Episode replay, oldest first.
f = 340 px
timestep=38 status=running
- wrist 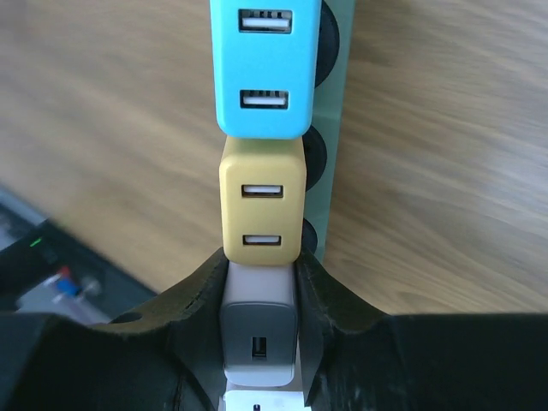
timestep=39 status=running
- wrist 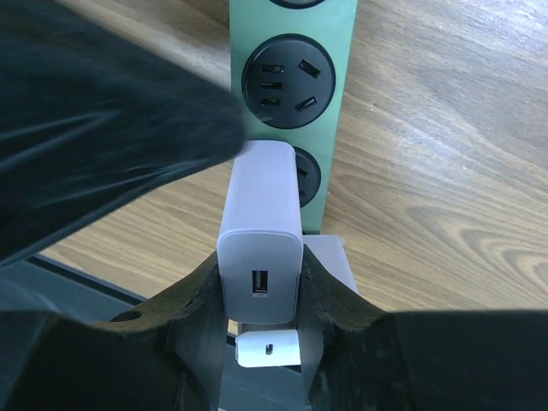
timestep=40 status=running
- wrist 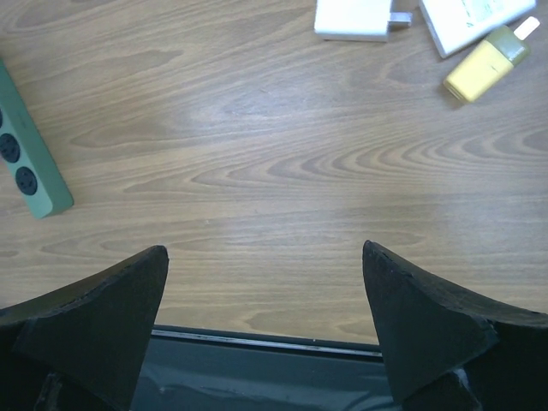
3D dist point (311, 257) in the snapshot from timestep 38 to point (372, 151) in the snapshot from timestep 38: 9.2 cm
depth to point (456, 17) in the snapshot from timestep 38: 13.8 cm
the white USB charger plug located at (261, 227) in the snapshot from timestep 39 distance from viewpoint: 10.6 cm
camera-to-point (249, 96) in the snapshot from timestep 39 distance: 13.4 cm
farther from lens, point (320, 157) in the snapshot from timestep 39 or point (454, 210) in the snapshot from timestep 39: point (454, 210) in the snapshot from timestep 39
